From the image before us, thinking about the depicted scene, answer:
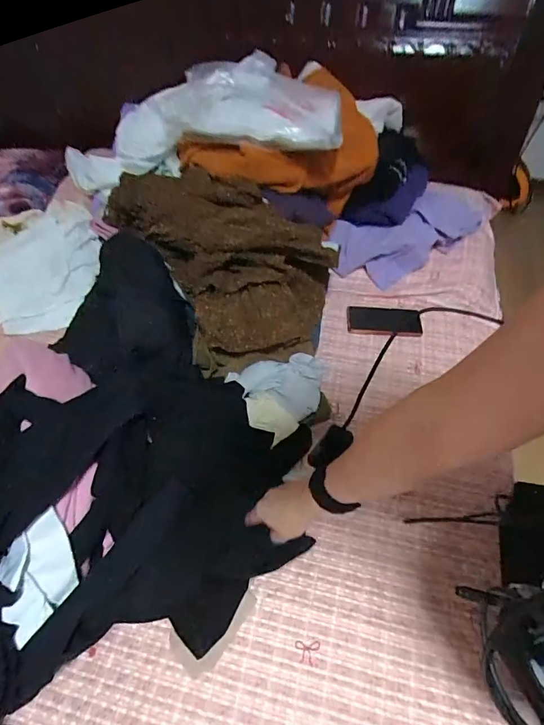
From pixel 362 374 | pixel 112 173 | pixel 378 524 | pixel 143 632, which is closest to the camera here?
pixel 143 632

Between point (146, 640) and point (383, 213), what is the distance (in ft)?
3.085

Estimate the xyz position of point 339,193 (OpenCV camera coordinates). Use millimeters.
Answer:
(147, -368, 858)

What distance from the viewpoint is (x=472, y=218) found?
0.950 metres

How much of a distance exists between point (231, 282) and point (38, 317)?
46.7cm

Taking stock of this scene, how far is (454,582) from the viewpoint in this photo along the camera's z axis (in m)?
0.579

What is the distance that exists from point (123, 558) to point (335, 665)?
0.316m

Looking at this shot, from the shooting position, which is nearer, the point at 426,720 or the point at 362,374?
the point at 426,720

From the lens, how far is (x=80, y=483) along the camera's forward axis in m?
0.509

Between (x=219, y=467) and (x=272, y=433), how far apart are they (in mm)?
107

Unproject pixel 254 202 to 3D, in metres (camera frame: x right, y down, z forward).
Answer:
(-0.031, -0.292, 0.716)

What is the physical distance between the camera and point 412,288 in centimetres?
91.5

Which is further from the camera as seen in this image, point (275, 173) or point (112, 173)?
point (112, 173)

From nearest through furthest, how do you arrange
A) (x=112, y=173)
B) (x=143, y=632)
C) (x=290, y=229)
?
(x=143, y=632) → (x=290, y=229) → (x=112, y=173)

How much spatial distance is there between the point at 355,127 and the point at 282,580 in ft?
2.727

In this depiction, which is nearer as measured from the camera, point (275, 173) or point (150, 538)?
point (150, 538)

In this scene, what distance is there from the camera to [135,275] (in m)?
0.726

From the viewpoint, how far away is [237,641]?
544 mm

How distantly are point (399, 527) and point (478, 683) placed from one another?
20.4 cm

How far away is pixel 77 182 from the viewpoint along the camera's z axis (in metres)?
0.997

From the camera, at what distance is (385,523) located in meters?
0.626

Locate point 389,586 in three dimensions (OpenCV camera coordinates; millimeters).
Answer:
(174, 330, 579)

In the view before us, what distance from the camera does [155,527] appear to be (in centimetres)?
54.7
